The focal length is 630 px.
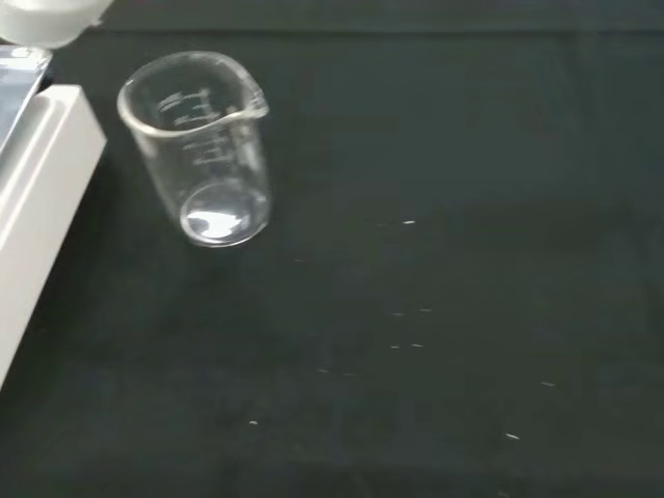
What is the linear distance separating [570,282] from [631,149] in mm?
123

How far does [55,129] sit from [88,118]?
3.5cm

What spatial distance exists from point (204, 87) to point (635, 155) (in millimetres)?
282

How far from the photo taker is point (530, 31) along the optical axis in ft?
1.675

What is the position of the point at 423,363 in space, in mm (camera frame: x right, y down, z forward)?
(47, 61, 338)

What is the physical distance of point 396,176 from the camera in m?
0.420

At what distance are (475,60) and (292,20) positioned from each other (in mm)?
156

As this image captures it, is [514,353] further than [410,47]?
No

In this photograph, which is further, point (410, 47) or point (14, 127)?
point (410, 47)

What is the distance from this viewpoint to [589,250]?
0.379 meters

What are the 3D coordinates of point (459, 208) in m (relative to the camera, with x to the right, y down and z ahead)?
(0.079, -0.027, 0.402)

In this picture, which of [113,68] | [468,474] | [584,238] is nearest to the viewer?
[468,474]

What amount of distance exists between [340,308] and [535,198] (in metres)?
0.148

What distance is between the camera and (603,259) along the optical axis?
1.228 ft

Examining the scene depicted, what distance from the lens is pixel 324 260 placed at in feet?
1.248

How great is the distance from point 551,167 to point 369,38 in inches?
7.38

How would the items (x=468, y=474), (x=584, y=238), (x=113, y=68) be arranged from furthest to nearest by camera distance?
(x=113, y=68) → (x=584, y=238) → (x=468, y=474)

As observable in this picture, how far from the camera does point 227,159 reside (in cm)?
34.2

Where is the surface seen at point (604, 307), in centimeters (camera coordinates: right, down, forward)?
(15.0, 3.2, 35.5)

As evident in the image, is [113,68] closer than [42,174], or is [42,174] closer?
[42,174]

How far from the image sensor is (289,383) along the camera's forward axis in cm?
33.3

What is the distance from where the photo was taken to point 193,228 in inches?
14.83

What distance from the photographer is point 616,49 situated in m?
0.493
